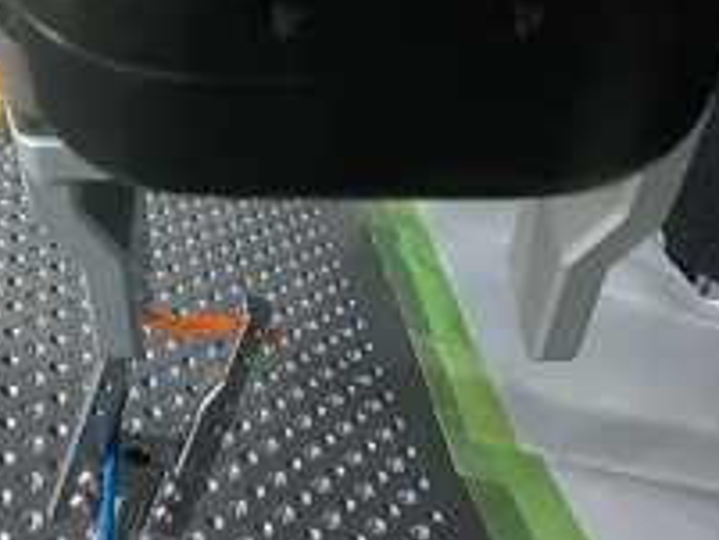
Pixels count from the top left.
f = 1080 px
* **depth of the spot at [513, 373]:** 59.3 centimeters
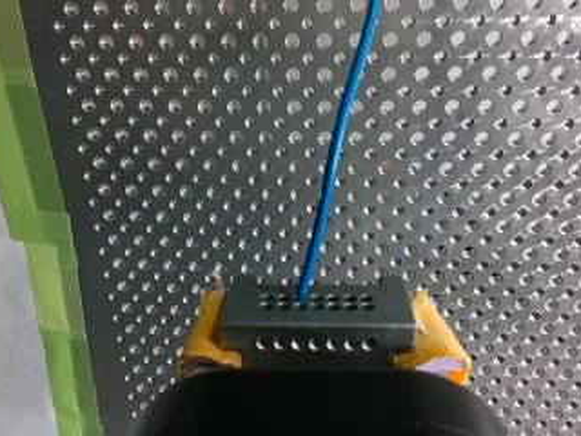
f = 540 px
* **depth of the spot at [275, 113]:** 35.9 centimeters
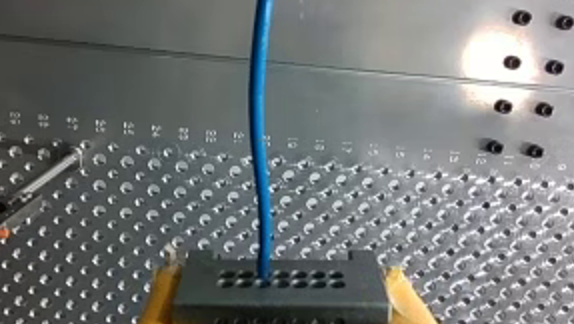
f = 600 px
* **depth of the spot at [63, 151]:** 43.8 centimeters
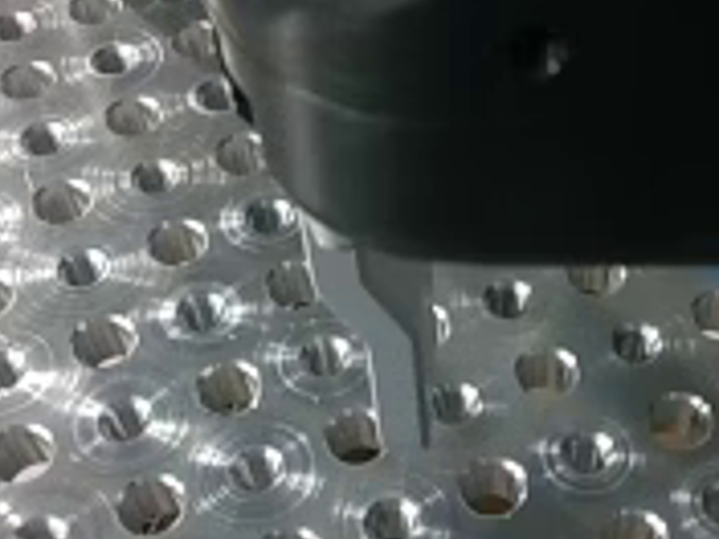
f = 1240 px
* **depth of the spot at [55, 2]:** 23.0 centimeters
